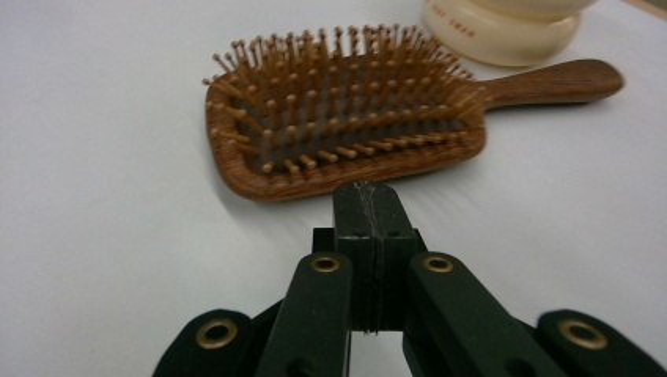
* **lens-to-brush at (346,118) distance:** 149 mm
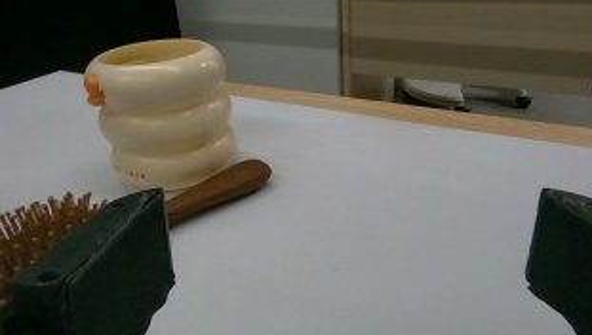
* **lens-to-cup at (162,111) distance:** 296 mm
